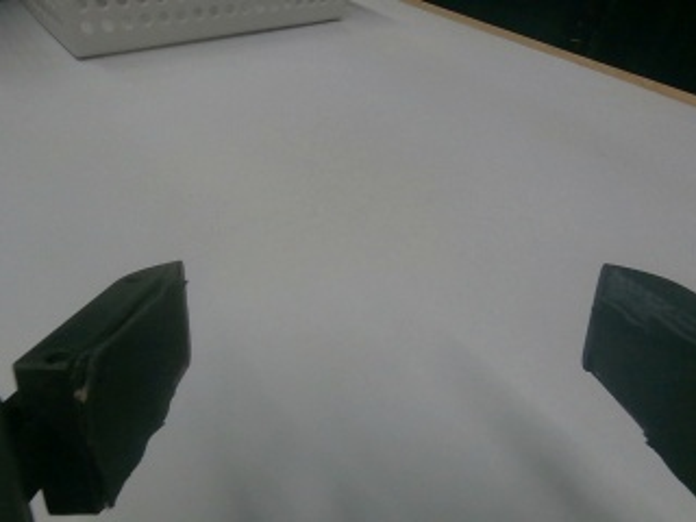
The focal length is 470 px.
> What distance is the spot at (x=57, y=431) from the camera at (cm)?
6.0 centimetres
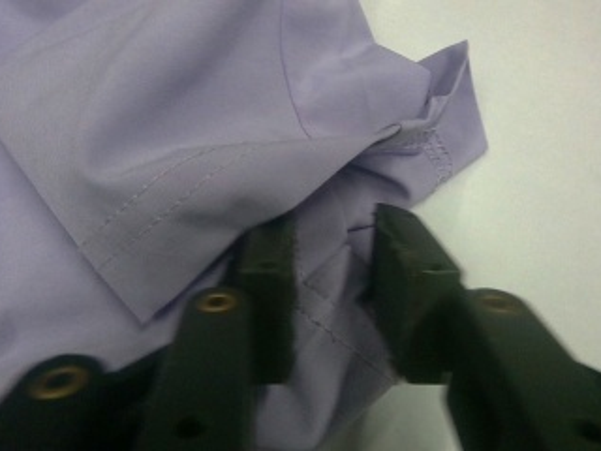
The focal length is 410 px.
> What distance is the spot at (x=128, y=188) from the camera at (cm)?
9.9 centimetres
